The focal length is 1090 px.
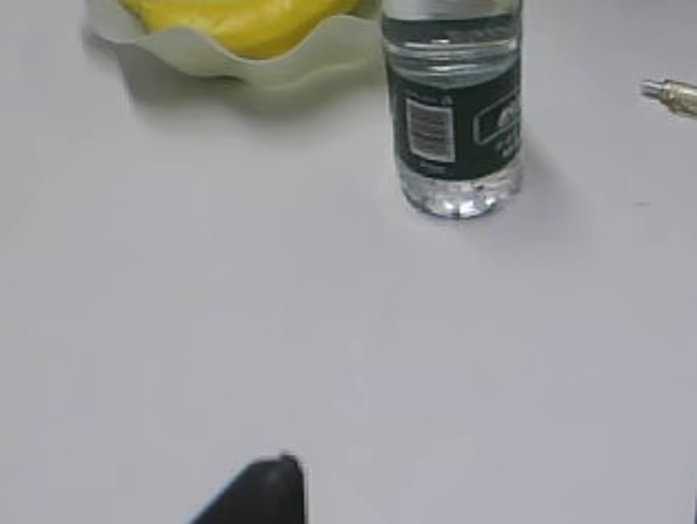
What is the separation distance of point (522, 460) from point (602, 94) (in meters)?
0.218

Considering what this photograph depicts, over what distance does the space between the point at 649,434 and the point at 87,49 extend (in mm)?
370

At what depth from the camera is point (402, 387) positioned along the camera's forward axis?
1.412 feet

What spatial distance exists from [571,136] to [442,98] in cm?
10.5

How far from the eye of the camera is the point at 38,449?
43.2cm

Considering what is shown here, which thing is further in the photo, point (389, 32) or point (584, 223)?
point (584, 223)

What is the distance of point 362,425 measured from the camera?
1.380ft

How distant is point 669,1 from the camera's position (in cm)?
58.4

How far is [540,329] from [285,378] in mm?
105

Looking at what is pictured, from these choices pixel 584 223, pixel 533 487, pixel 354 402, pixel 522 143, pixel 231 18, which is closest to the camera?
pixel 533 487

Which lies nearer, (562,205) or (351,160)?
(562,205)

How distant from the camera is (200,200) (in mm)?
516

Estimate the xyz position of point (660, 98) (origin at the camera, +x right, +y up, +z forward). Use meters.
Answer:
(0.154, 0.081, 0.528)

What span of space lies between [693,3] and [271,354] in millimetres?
312

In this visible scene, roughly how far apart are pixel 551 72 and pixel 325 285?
178 millimetres

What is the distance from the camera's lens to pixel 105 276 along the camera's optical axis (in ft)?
1.608

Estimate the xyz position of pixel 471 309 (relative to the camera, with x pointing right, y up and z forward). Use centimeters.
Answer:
(5.1, -2.0, 45.3)

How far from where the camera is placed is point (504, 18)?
0.420 m

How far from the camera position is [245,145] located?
1.770 feet

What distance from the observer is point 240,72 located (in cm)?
54.7

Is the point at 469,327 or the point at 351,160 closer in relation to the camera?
the point at 469,327

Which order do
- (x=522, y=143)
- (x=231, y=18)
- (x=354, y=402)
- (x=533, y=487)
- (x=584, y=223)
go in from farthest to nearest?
1. (x=231, y=18)
2. (x=522, y=143)
3. (x=584, y=223)
4. (x=354, y=402)
5. (x=533, y=487)

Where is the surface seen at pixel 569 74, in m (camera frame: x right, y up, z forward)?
(0.113, 0.097, 0.551)
